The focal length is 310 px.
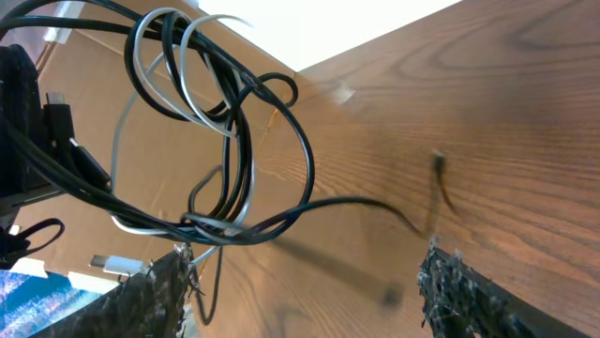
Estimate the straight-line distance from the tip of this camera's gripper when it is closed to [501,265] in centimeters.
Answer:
25.5

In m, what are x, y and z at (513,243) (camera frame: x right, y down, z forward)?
(0.191, 0.068, 0.266)

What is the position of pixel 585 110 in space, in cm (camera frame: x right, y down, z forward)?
(25.2, -5.0, 26.3)

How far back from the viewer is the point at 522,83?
322 millimetres

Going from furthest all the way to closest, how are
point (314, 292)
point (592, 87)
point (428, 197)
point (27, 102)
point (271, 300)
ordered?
1. point (271, 300)
2. point (314, 292)
3. point (428, 197)
4. point (592, 87)
5. point (27, 102)

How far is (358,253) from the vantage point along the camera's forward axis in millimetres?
420

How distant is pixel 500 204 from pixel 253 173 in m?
0.725

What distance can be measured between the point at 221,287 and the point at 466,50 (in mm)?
722

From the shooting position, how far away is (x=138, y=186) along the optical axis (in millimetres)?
859

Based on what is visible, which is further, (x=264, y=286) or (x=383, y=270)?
(x=264, y=286)

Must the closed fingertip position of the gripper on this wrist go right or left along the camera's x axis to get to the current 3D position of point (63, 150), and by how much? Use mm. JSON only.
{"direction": "left", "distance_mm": 154}

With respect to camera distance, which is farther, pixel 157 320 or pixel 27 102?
pixel 27 102

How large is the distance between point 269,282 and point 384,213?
29.3 cm

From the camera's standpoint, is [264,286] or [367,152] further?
[264,286]

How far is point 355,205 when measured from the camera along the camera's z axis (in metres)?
0.471

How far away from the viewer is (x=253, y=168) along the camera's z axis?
95.4 cm

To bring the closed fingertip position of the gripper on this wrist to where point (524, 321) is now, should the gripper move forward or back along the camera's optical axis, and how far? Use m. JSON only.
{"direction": "back", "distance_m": 0.039}

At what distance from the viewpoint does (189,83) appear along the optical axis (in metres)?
0.888

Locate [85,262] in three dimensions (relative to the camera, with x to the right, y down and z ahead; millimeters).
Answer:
(-575, 259, 820)

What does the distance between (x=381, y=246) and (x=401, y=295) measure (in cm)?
6.9

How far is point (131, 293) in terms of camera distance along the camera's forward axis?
0.071 m

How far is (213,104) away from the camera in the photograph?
0.917 meters

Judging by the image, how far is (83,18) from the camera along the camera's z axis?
0.772 metres

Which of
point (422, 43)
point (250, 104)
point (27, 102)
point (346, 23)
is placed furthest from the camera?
point (250, 104)

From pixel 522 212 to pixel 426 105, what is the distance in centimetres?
20.8

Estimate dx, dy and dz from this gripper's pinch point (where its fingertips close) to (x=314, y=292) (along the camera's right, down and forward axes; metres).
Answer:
(0.027, 0.156, 0.369)

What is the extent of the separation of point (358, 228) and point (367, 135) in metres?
0.167
